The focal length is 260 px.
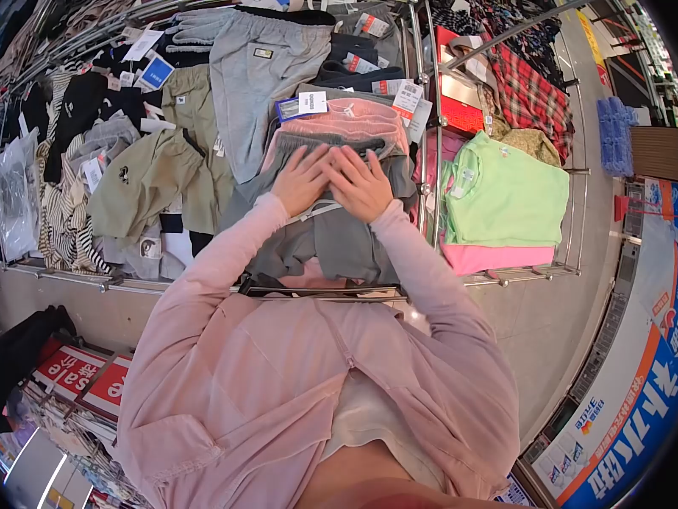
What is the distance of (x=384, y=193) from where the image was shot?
0.432 metres

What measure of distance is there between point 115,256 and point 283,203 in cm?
47.4

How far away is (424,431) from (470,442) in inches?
2.12

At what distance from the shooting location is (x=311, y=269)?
597 mm

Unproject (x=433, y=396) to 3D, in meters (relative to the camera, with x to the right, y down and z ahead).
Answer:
(0.099, 0.146, 0.227)

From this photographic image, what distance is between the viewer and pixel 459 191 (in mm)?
582

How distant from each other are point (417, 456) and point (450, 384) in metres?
0.105

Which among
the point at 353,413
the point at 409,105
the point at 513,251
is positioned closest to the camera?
the point at 353,413

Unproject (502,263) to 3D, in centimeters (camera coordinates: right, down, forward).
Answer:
(50.3, 3.5, 68.6)

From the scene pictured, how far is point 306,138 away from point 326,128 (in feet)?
0.147

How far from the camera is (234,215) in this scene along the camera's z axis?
1.828 ft

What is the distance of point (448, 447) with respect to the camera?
6.12 inches

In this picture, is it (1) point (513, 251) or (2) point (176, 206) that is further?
(1) point (513, 251)

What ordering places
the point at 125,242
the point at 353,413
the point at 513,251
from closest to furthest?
the point at 353,413
the point at 125,242
the point at 513,251

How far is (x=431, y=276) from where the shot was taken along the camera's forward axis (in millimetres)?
402

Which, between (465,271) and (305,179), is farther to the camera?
(465,271)

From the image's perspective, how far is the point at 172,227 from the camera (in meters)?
0.545

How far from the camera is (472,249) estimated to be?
63.5cm

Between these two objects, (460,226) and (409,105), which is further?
(460,226)

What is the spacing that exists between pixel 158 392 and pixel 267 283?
455 millimetres

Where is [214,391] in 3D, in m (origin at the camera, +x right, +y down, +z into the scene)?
(-0.106, 0.121, 0.185)

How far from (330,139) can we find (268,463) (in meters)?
0.487

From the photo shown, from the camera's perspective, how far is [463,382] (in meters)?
0.241
